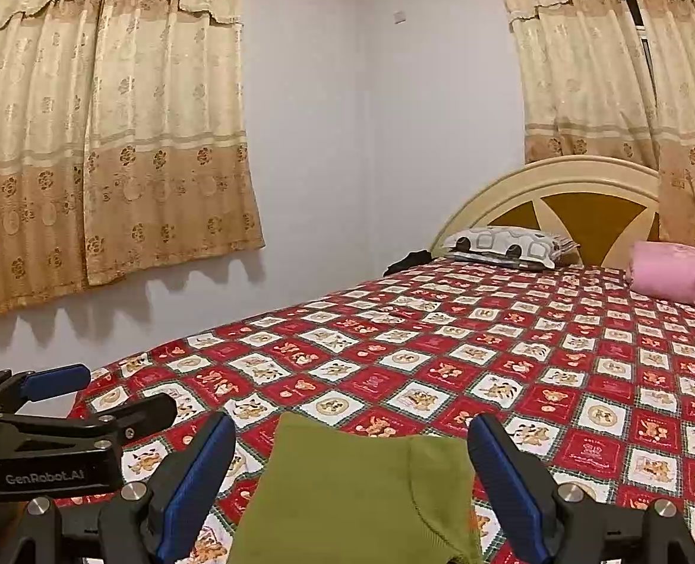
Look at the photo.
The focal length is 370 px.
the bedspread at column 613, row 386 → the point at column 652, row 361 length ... 18.0 cm
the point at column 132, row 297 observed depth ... 142.7 cm
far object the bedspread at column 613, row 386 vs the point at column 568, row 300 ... the point at column 568, row 300
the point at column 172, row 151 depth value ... 145.2 cm
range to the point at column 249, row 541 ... 23.3 cm
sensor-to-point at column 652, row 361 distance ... 54.1 cm
